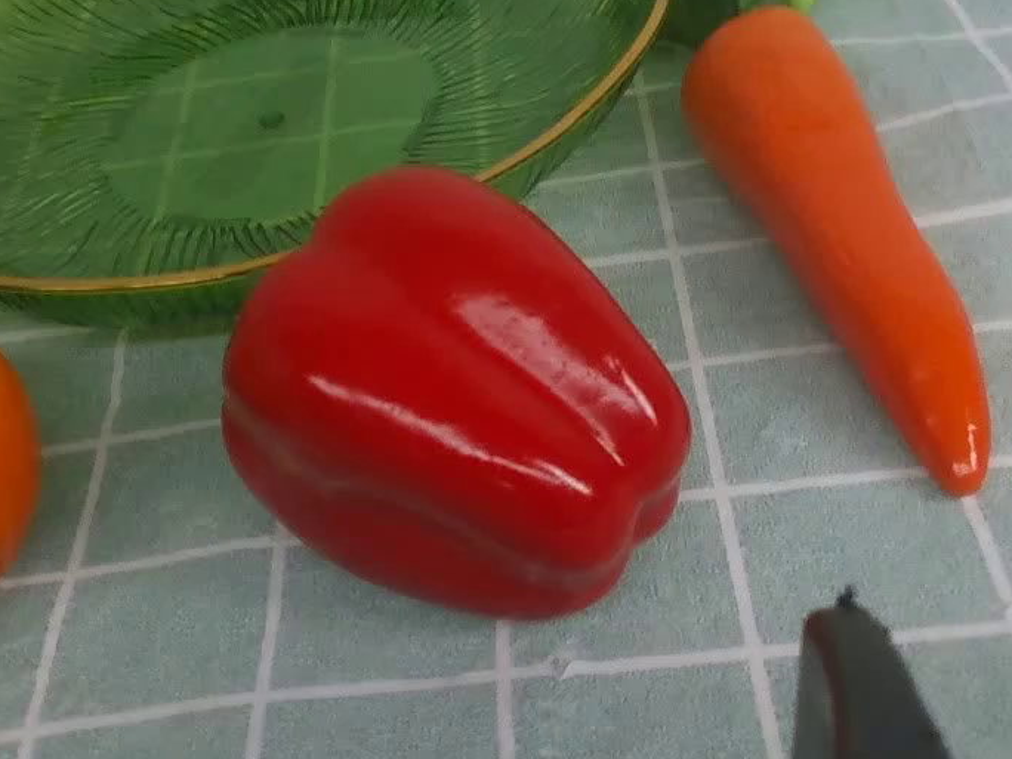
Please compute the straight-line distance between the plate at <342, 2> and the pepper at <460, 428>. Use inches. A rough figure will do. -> 11
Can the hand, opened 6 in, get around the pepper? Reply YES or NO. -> YES
